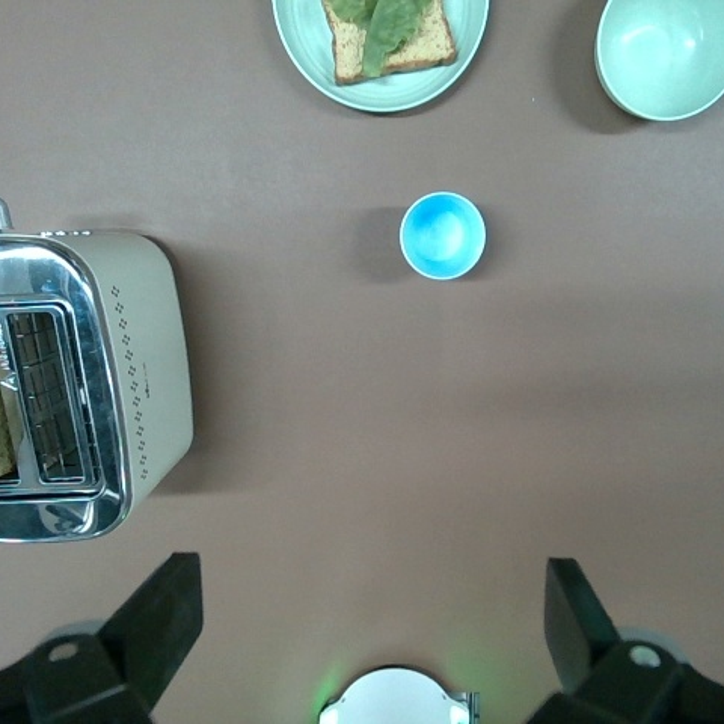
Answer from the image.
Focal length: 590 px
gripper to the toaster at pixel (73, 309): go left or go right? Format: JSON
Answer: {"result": "left"}
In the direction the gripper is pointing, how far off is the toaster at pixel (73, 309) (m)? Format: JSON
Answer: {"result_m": 0.283}
